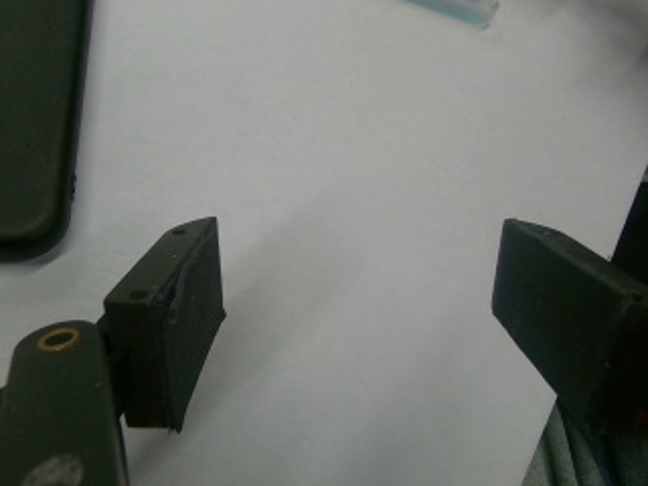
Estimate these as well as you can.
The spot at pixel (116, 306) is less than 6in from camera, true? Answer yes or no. Yes
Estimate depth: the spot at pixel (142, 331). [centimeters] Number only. 6.5
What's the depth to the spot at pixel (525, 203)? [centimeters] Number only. 21.2
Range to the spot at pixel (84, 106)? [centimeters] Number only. 14.6
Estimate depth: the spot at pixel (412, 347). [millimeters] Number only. 157
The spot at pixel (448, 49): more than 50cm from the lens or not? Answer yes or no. No
